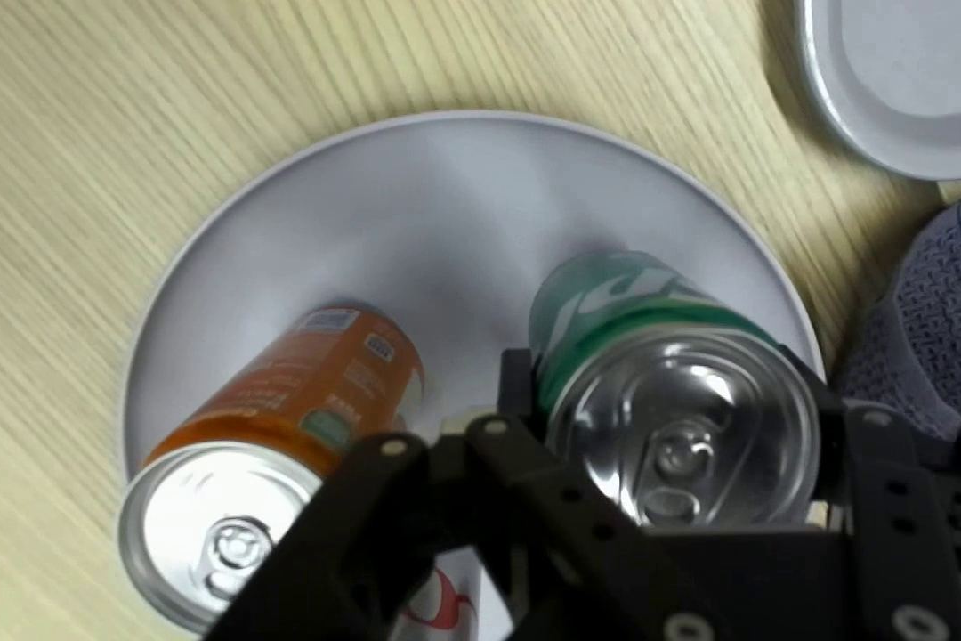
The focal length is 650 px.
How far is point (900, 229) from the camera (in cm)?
24.3
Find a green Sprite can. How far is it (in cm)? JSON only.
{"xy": [637, 304], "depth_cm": 14.9}
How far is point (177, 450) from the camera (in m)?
0.14
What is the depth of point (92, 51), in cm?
21.2
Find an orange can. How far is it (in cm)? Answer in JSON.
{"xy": [324, 384], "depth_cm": 17.3}
